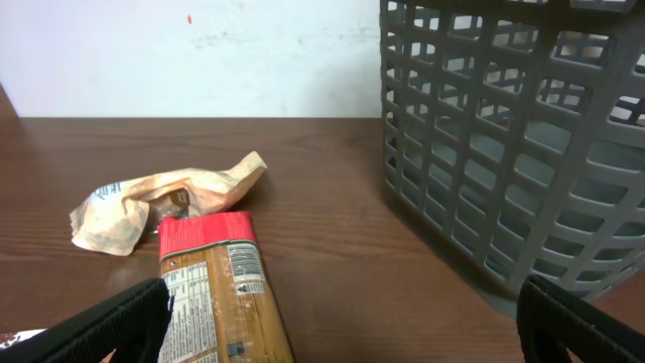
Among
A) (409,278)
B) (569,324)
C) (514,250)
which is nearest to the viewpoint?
(569,324)

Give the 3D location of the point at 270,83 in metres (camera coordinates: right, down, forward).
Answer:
(-0.096, -0.175, 0.580)

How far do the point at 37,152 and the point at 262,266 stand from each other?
0.452 metres

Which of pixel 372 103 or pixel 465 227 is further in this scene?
pixel 372 103

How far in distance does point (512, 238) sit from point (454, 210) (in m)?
0.054

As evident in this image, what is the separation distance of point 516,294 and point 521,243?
0.054m

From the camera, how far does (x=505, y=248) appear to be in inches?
9.87

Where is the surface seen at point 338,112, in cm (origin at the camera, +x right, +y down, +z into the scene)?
(2.5, -13.0, 61.3)

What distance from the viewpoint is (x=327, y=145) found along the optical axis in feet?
1.729

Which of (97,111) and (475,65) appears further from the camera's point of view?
(97,111)

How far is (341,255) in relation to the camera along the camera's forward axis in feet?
1.080

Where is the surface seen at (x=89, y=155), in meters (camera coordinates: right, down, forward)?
(-0.355, -0.040, 0.489)

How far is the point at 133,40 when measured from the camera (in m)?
0.538

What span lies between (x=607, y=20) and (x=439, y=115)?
4.69 inches

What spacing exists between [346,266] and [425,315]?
8.3cm

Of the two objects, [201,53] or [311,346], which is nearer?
[311,346]

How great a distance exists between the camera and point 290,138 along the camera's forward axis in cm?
54.7

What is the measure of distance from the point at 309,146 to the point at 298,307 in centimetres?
29.4

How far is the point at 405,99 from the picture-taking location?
0.934 feet

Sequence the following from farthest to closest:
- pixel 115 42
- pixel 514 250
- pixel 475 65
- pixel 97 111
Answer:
pixel 97 111
pixel 115 42
pixel 514 250
pixel 475 65

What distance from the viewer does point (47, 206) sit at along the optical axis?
0.388 metres

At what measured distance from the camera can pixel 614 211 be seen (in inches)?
7.15

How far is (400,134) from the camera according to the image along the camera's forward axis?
0.312 m
